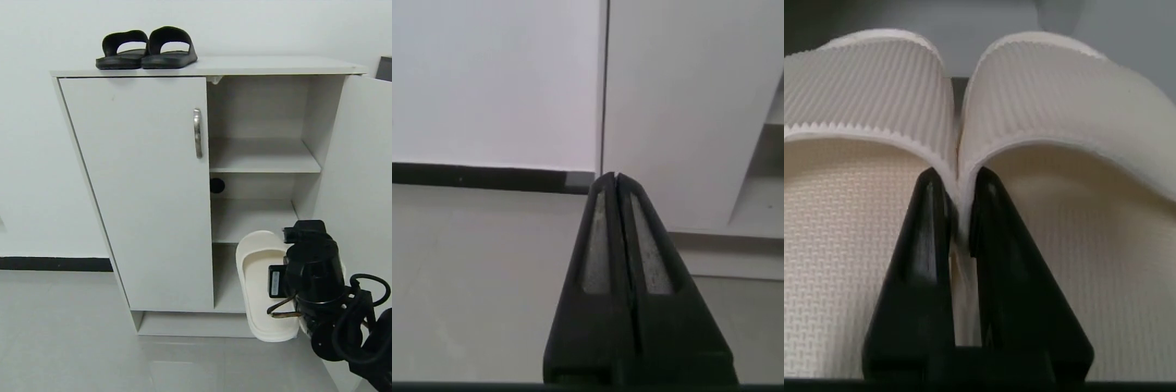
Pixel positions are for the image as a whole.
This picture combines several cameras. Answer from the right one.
Input: Give me the depth of point [974, 47]. Tell me briefly.
Output: About 408mm.
Input: Is it the case that point [792, 160] is closer to the camera than point [979, 27]?
Output: yes
Input: Any idea how far point [974, 47] is from point [818, 39]? Tell me briefly.
Output: Roughly 190mm.
Input: the depth at point [997, 24]? Tell me briefly.
Output: 429mm, roughly.
Input: Please estimate how far point [792, 160] lies from point [979, 27]. Tell me briefly.
Output: Around 355mm.
